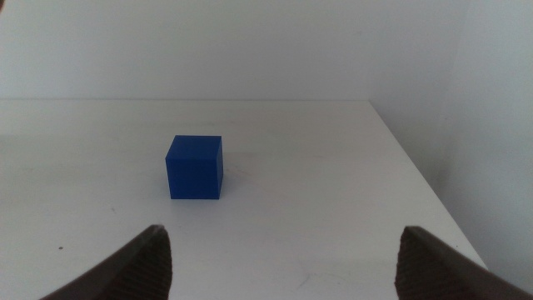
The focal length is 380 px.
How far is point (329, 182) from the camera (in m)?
0.444
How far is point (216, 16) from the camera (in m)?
0.597
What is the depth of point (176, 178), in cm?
39.4
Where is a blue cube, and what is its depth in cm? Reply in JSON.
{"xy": [194, 167], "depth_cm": 38.6}
